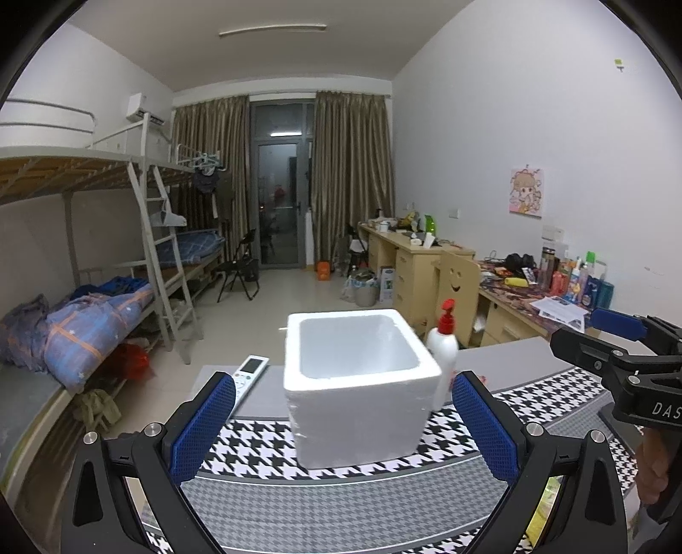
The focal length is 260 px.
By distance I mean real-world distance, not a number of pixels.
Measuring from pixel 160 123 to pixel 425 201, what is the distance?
3617mm

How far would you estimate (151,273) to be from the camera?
4.845 feet

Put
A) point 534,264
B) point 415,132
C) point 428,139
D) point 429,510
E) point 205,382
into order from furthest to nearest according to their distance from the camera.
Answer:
point 415,132 → point 428,139 → point 534,264 → point 205,382 → point 429,510

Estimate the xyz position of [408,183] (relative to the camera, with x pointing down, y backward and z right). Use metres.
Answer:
(-1.437, -3.058, 0.838)

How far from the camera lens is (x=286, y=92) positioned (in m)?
2.896

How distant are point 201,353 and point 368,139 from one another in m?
3.421

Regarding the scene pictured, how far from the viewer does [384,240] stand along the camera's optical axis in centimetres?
261.3

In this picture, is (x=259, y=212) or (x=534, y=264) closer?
(x=534, y=264)

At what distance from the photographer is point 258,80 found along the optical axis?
2714 mm

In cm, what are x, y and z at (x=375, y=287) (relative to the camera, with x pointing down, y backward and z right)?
(-9.5, -262.7, 32.6)

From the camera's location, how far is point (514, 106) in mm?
1101

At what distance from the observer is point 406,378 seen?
261 mm

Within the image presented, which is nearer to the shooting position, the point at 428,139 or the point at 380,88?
the point at 428,139

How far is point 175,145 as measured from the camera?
2758 millimetres

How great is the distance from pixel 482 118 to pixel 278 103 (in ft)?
9.647

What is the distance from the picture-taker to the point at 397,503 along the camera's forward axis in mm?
250

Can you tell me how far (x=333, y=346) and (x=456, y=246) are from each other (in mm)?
1992
